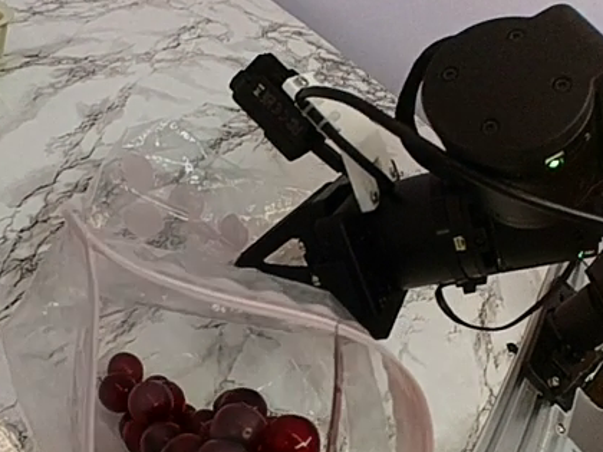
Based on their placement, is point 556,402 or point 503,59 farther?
point 556,402

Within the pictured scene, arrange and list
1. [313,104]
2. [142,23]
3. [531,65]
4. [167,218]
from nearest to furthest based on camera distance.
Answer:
[531,65]
[313,104]
[167,218]
[142,23]

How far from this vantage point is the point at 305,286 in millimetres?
261

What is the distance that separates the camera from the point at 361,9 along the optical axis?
2.255 ft

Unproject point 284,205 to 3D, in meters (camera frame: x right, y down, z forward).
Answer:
(-0.014, -0.017, 0.407)

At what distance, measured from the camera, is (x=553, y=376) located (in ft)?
1.32

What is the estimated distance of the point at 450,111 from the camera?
14.7 cm

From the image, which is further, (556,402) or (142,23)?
(142,23)

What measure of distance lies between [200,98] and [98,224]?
0.20m

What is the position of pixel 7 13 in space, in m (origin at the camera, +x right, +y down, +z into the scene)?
(-0.211, -0.159, 0.287)

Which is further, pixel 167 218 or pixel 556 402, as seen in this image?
pixel 556 402

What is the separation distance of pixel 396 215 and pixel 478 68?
0.09 meters

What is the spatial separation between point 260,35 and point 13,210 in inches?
16.96

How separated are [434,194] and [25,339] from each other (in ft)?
0.76

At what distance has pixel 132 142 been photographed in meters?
0.38

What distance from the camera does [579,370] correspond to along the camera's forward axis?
41.6 centimetres

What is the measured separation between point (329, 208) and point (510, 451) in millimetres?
261

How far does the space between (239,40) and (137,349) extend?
1.432 feet

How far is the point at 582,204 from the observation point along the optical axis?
0.528 feet

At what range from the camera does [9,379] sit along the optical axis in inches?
8.61

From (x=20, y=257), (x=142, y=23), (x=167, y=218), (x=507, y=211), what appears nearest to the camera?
(x=507, y=211)

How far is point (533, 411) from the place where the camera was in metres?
0.38

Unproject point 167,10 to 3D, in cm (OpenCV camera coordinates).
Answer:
(-16.8, -27.3, 55.7)
